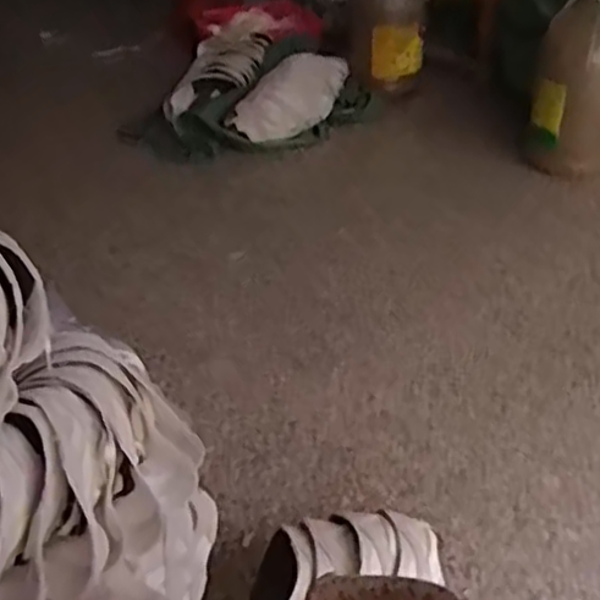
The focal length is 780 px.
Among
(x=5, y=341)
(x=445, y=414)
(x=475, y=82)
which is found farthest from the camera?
(x=475, y=82)

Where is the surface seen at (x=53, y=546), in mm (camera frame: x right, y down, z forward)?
(-209, 209, 660)

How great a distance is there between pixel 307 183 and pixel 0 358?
113.7 cm

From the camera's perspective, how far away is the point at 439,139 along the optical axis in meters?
1.796

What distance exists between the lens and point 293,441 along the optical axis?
3.582 feet

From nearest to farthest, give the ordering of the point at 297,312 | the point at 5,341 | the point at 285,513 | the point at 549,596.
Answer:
the point at 5,341
the point at 549,596
the point at 285,513
the point at 297,312

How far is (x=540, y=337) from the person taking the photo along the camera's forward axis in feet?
4.104

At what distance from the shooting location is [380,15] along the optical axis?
1.861 meters

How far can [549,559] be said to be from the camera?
92.9 centimetres

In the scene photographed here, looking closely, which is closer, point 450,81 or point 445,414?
point 445,414

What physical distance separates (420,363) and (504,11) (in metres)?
1.189

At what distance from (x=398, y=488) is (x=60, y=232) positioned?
818 millimetres

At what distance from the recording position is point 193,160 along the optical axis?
5.575ft

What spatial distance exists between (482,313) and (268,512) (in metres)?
0.522

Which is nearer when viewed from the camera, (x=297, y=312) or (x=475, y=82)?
(x=297, y=312)

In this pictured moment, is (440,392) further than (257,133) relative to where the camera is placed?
No

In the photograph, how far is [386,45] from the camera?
187.7 cm

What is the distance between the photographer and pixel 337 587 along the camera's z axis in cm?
52.3

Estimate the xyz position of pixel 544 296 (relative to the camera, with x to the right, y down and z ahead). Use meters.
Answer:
(0.424, -0.006, 1.351)

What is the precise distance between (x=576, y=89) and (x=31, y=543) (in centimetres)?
139.4

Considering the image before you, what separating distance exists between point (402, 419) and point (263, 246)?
1.767 feet

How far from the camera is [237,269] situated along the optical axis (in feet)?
4.821

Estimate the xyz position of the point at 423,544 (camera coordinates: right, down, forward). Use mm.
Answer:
(134, 265, 843)
